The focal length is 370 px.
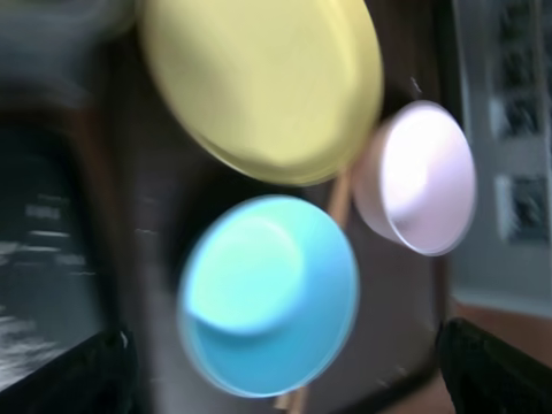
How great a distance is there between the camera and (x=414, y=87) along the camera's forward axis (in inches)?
14.14

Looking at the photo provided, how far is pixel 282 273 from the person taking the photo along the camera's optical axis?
279 millimetres

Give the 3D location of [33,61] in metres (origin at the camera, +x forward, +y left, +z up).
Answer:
(0.195, 0.125, 0.075)

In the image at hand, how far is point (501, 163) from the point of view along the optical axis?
33.0 centimetres

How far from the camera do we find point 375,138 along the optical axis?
29.4 centimetres

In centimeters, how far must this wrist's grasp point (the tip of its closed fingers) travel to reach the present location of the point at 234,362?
16.2

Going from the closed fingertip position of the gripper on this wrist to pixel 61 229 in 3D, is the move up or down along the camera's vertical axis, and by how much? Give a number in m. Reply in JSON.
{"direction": "up", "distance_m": 0.022}

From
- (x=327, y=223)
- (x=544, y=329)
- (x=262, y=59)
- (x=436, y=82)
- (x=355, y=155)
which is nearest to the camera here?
(x=327, y=223)

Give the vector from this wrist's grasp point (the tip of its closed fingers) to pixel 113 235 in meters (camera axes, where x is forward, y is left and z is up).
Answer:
(0.125, 0.096, 0.017)

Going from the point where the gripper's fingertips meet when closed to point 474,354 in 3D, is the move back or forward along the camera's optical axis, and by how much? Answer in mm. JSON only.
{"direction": "back", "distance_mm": 22}

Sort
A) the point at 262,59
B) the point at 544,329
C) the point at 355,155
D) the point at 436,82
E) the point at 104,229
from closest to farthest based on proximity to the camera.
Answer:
1. the point at 104,229
2. the point at 262,59
3. the point at 355,155
4. the point at 436,82
5. the point at 544,329

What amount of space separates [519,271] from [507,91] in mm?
162

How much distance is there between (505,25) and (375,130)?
13.9cm

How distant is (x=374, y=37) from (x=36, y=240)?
0.28 m

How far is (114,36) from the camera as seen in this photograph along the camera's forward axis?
22.0 cm

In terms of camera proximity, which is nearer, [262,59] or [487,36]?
[262,59]

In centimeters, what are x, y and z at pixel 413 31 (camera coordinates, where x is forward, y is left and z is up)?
(35.8, -13.3, 17.0)

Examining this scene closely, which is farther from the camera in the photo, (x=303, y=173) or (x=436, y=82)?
(x=436, y=82)

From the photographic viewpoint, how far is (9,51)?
0.622 ft

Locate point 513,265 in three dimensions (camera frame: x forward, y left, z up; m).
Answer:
(0.336, -0.218, -0.053)

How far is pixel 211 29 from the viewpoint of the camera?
25.1 centimetres

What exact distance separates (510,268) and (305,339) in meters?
0.21

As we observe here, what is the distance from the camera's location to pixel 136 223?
8.96 inches

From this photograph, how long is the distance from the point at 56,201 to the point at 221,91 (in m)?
0.12

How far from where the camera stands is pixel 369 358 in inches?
12.98

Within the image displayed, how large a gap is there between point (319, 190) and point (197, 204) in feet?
0.33

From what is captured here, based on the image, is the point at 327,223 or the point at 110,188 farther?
the point at 327,223
